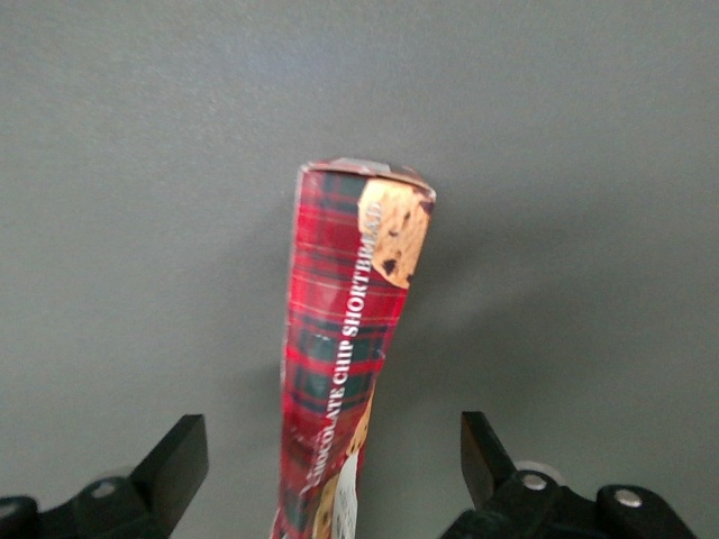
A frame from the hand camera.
**Question:** Compute the depth of the point at [248, 167] in camera coordinates.
**Answer:** About 0.198 m.

**Question:** Point to the box.
**Answer:** [348, 338]

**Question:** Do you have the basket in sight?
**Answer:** No.

**Question:** Can you tell how far the point at [90, 439] is from the camera?
**Answer:** About 0.231 m.

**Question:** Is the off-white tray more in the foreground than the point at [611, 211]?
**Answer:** Not in this picture.

